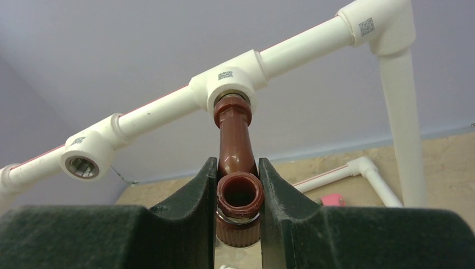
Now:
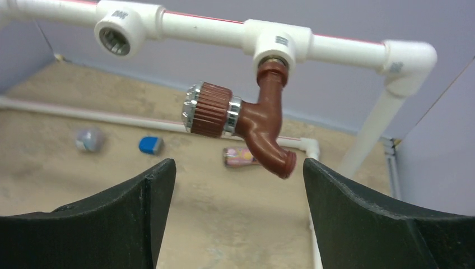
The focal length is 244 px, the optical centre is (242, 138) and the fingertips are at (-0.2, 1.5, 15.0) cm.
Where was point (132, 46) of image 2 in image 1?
[98, 163]
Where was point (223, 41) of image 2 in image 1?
[179, 111]
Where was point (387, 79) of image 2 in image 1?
[372, 45]
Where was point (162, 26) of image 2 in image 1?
[121, 130]
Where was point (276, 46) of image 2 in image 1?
[220, 82]
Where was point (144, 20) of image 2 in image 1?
[103, 133]
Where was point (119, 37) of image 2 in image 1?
[86, 160]
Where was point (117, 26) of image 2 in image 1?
[75, 152]
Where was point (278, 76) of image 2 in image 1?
[231, 110]
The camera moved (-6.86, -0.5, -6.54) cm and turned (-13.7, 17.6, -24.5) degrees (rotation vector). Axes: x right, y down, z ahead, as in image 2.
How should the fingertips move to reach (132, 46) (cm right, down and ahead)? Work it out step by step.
In image 1: (98, 163)
Lens distortion: small
Corrected for the turn = (98, 163) rotated by (13.7, -17.6, 24.5) degrees = (-20, 1)
Disparity in x = -20 - 132 = -152 px
Pixels from centre = -20 - 242 = -262 px
Depth = (focal length · move right - pixels from centre · move ahead) / disparity = (244 · (-6.86) - (-262) · (-6.54)) / (-152) = (-1673.84 - 1713.48) / (-152) = -3387.32 / (-152) = 22.3 cm
Right of the camera ≈ -10.1 cm
Down from the camera ≈ -8.5 cm
Offset = (right, down, depth) - fingertips = (-10.1, -8.5, 22.3) - (-0.2, 1.5, 15.0) = (-9.9, -10.0, 7.3) cm
Between the fingers? no
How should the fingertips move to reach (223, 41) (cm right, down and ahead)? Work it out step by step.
In image 1: (179, 111)
Lens distortion: small
Corrected for the turn = (179, 111) rotated by (13.7, -17.6, 24.5) degrees = (118, -6)
Disparity in x = 118 - 223 = -105 px
Pixels from centre = 118 - 242 = -124 px
Depth = (focal length · move right - pixels from centre · move ahead) / disparity = (244 · (-6.86) - (-124) · (-6.54)) / (-105) = (-1673.84 - 810.96) / (-105) = -2484.8 / (-105) = 23.7 cm
Right of the camera = (x - centre x) · depth / focal length = (223 - 242) · 23.7 / 244 = -1.8 cm
Down from the camera = (y - centre y) · depth / focal length = (41 - 138) · 23.7 / 244 = -9.4 cm
Offset = (right, down, depth) - fingertips = (-1.8, -9.4, 23.7) - (-0.2, 1.5, 15.0) = (-1.6, -10.9, 8.7) cm
Between the fingers? no
